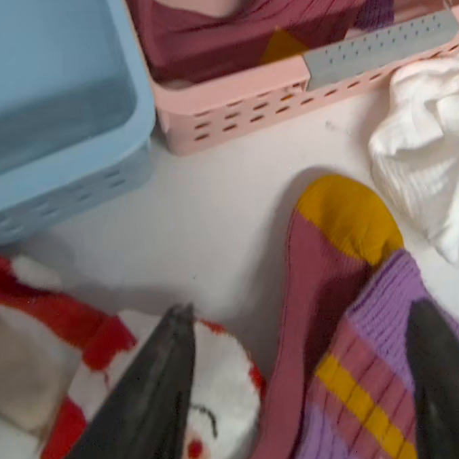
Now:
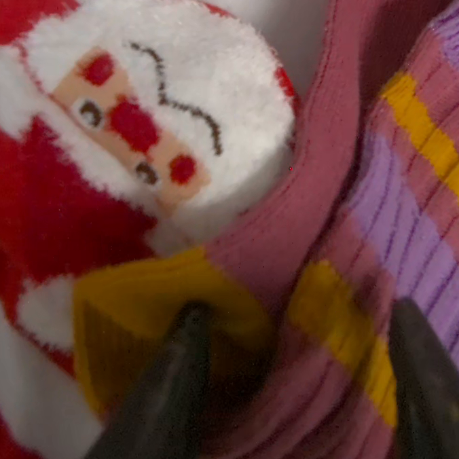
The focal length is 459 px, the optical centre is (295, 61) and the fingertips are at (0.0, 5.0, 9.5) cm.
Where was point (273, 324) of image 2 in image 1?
out of view
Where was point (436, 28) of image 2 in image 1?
[349, 315]
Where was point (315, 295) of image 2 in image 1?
out of view
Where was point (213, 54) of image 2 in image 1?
[212, 367]
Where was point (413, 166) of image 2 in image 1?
[341, 419]
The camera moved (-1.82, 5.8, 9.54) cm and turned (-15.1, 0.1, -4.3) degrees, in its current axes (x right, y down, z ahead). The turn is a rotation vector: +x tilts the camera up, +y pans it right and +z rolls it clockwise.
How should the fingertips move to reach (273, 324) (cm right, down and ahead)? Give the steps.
Same point in image 1: out of view, so can't triangulate
Depth ≈ 8.6 cm
Right of the camera ≈ -0.4 cm
Down from the camera ≈ 4.6 cm
From the fingertips = (right, down, depth) - fingertips = (-0.4, 4.6, 8.6) - (0.0, 5.0, 9.5) = (-0.4, -0.4, -0.9) cm
If I closed now, would that point be between the fingertips? yes
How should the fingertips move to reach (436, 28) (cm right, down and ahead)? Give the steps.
Same point in image 1: (349, 315)
Lens distortion: small, but non-square pixels can throw off triangulation
Depth ≈ 12.2 cm
Right of the camera = (x - centre x) · depth / focal length = (436 - 295) · 12.2 / 459 = 3.7 cm
Down from the camera = (y - centre y) · depth / focal length = (28 - 61) · 12.2 / 459 = -0.9 cm
From the fingertips = (right, down, depth) - fingertips = (3.7, -0.9, 12.2) - (0.0, 5.0, 9.5) = (3.7, -5.9, 2.7) cm
If I closed now, would that point be between the fingertips? no
